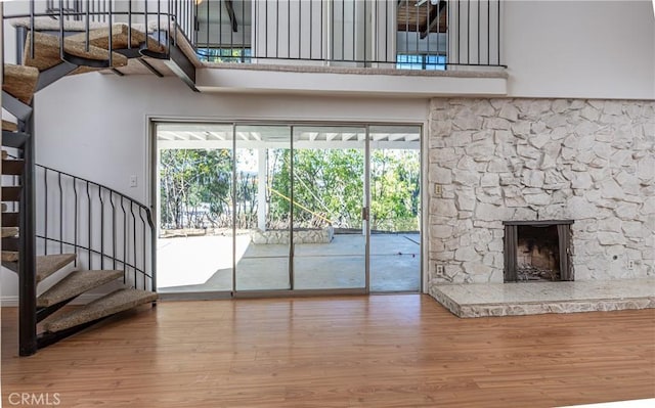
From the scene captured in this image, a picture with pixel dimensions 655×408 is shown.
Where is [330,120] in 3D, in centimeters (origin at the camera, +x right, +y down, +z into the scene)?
(3, -101, 434)

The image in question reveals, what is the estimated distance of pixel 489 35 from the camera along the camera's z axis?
14.4ft

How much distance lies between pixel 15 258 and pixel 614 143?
21.1 ft

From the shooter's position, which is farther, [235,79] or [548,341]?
[235,79]

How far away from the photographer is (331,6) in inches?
181

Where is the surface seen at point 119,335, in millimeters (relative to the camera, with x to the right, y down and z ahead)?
(-1868, 1184, 3223)

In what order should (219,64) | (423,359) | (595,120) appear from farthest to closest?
(595,120), (219,64), (423,359)

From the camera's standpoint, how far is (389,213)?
5.32 metres

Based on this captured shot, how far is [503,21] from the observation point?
4.37m

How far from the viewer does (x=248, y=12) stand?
22.9 ft

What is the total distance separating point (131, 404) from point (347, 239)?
2.92 metres

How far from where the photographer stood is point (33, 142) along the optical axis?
2838 millimetres

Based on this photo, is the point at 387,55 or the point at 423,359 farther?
the point at 387,55

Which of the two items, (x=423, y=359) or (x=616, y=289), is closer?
(x=423, y=359)

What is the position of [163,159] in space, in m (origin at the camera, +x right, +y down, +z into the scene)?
(-2.23, -0.61, 4.89)

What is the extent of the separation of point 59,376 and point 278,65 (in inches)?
131

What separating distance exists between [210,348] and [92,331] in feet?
4.06

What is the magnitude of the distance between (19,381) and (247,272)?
229cm

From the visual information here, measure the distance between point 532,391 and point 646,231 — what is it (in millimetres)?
3666

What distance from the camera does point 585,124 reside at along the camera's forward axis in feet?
14.8

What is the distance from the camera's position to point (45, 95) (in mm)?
3916

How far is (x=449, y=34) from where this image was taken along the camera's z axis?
445 centimetres

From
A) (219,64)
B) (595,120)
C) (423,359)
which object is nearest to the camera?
(423,359)
